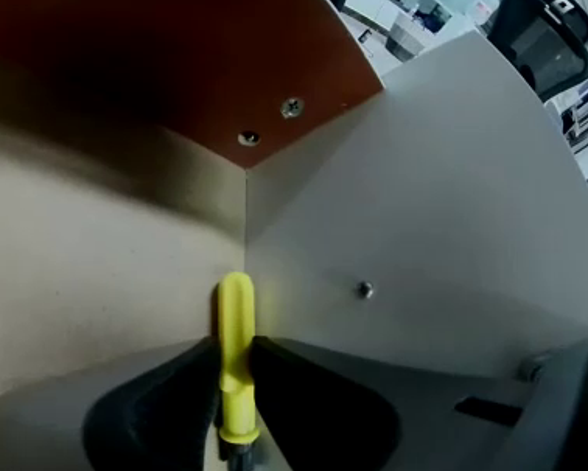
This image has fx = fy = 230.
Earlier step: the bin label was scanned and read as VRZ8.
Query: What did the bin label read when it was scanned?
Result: The bin label read VRZ8.
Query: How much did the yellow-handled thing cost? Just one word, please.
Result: Unknown
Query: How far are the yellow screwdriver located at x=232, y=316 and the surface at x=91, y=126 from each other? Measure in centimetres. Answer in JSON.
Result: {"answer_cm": 11.4}
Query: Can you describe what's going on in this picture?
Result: Two dark gripper fingers are around a yellow-handled object near a corner where pale and reddish-brown panels meet. A few screws are visible on the panels. At the top right there is a glimpse of a brighter room with what looks like an office chair.
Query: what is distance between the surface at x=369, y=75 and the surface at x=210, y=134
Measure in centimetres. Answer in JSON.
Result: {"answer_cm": 8.4}
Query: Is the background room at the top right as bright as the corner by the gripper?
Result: No, the room is brighter.
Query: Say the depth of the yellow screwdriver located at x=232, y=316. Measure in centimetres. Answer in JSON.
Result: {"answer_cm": 11.1}
